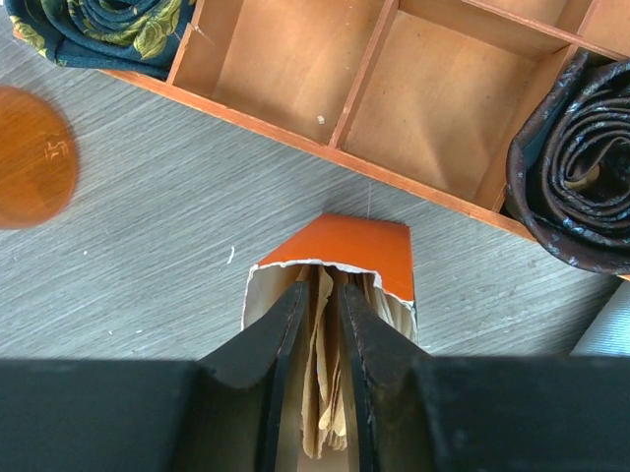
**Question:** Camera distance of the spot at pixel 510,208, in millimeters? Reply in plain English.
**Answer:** The spot at pixel 510,208 appears at a camera distance of 192 mm.

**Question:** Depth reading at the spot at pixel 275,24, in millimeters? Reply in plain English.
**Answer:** The picture puts the spot at pixel 275,24 at a depth of 243 mm.

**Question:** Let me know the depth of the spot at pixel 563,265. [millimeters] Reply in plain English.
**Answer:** The camera sees the spot at pixel 563,265 at a depth of 246 mm.

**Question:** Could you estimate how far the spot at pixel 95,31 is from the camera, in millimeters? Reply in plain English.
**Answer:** Seen from the camera, the spot at pixel 95,31 lies at a depth of 214 mm.

